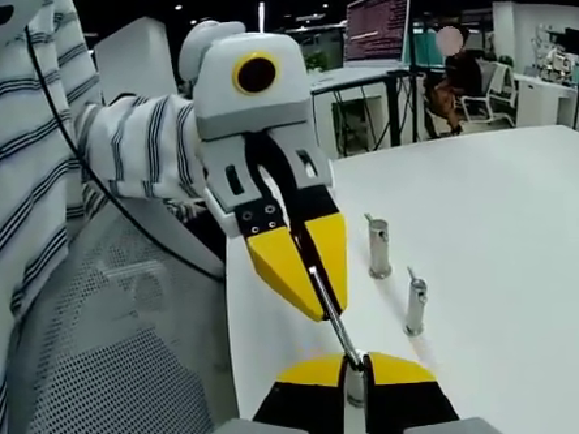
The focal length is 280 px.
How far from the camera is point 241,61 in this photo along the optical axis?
13.8 centimetres

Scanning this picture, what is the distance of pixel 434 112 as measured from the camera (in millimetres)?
2041

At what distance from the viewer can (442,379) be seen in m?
0.168

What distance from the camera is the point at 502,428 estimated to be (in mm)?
112

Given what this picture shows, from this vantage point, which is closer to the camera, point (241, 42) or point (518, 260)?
point (241, 42)

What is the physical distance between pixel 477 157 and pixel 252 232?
0.556 m

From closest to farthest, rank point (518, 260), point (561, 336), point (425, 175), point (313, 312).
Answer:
point (313, 312) → point (561, 336) → point (518, 260) → point (425, 175)

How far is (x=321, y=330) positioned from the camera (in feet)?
0.810

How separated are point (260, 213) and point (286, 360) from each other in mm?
158

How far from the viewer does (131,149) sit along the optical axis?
0.245 m

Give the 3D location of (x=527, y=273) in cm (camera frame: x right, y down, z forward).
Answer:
(26.3, 6.1, 22.0)

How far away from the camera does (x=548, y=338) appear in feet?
0.496

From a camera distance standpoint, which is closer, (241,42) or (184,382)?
(241,42)

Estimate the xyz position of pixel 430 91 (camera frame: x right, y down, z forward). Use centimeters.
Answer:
(116.0, -110.9, 198.1)

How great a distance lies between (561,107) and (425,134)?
88.68 inches

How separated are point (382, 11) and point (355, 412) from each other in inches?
33.07

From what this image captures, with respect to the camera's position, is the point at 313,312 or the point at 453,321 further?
the point at 453,321

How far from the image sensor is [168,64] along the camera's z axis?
4.239 metres

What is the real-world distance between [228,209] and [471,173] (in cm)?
46.8

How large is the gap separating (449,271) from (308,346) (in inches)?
6.75

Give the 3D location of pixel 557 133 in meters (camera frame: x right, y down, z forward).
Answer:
(0.845, -0.301, 0.550)

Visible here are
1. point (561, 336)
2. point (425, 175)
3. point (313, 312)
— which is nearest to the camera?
point (313, 312)

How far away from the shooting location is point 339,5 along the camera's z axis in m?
4.348
